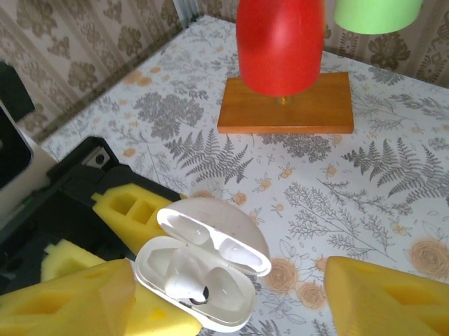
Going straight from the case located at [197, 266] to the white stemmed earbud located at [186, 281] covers 1.1 cm.
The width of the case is 4.0 cm.
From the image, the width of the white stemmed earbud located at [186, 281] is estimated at 1.4 cm.
